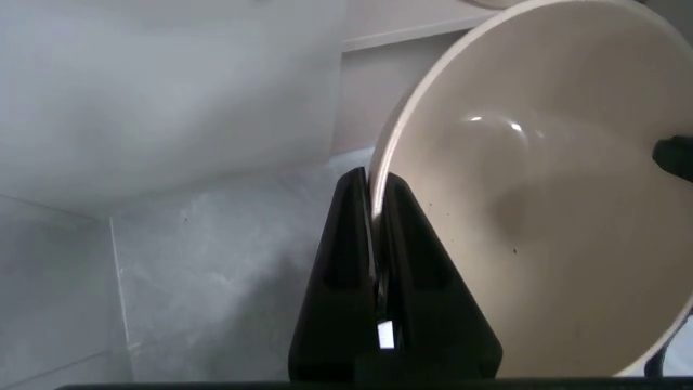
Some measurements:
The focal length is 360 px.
Measure how far point (643,160) and point (26,337) are from each other. Measure in centimetres. Reply in plain English.
Answer: approx 60.8 cm
Given 80 cm, is point (26,337) nearer the camera than that?
Answer: Yes
From where the camera stands, is point (636,319) or point (566,235) closer? Reply in plain English.
Answer: Point (636,319) is the nearer one.
Tell me the distance from the viewpoint to point (489,288). Measure in centimetres. Reply in plain English.
Answer: Somewhere near 17.6 cm.
